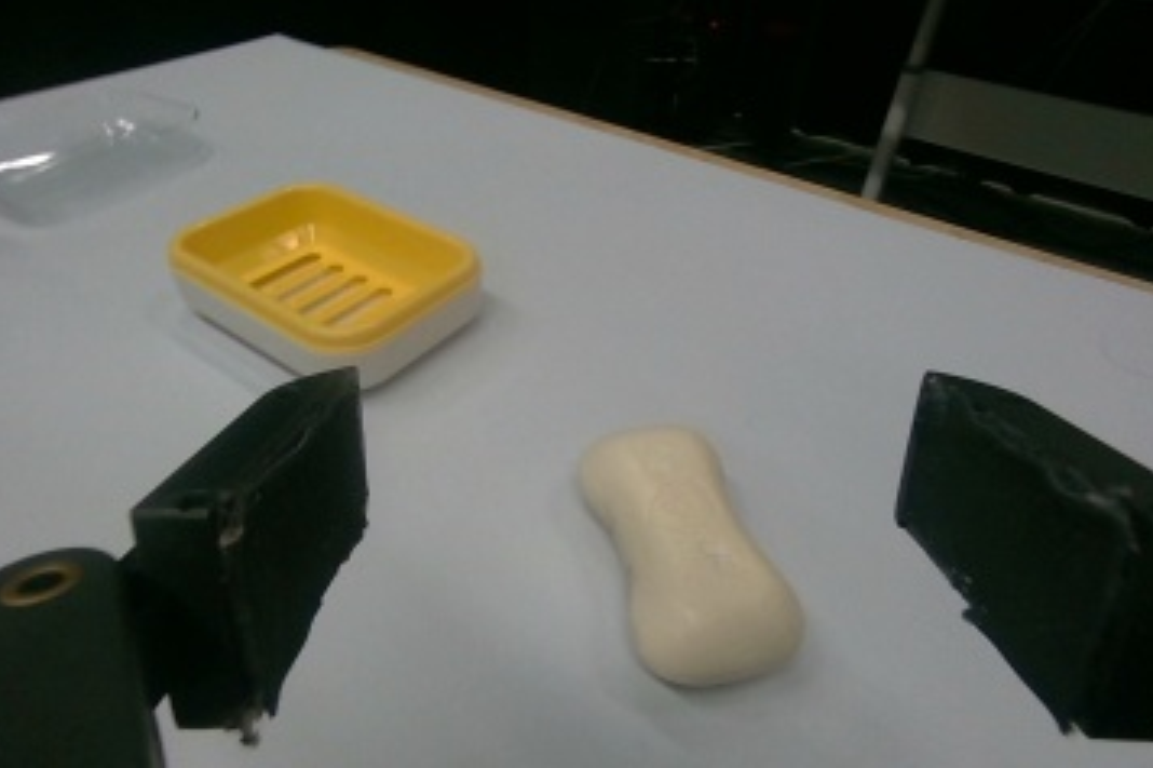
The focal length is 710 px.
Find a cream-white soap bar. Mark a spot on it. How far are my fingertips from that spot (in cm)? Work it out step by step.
Where the fingertips would meet: at (617, 432), depth ≈ 11.2 cm
Cream-white soap bar: at (714, 597), depth ≈ 19.9 cm
Ahead = object depth - fingertip depth = 19.9 - 11.2 = 8.7 cm
Right of the fingertips ≈ 3.5 cm
Down from the fingertips ≈ 5.3 cm
Distance = sqrt(ahead^2 + right^2 + down^2) = sqrt(8.7^2 + 3.5^2 + 5.3^2) = 10.8 cm
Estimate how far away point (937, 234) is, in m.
0.434
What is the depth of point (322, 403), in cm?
8.3
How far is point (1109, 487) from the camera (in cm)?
6.7
